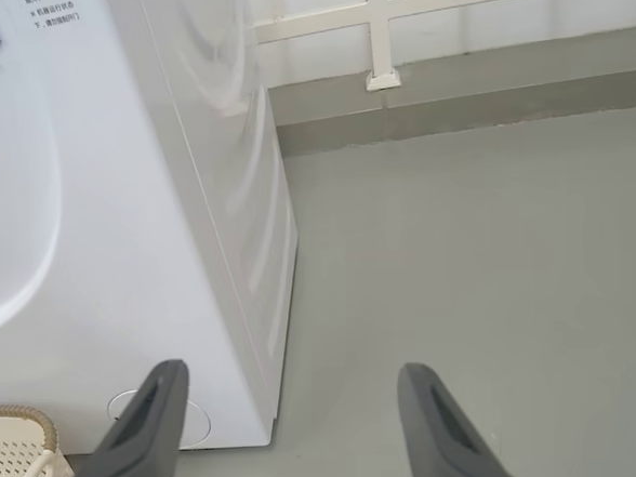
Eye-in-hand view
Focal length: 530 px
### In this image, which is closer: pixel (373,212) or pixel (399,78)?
pixel (373,212)

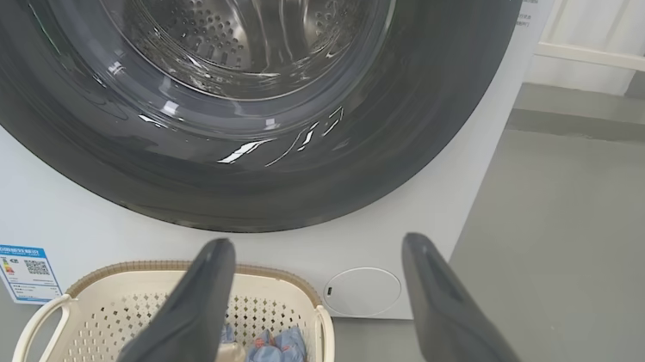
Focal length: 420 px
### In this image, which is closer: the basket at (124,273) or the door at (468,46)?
door

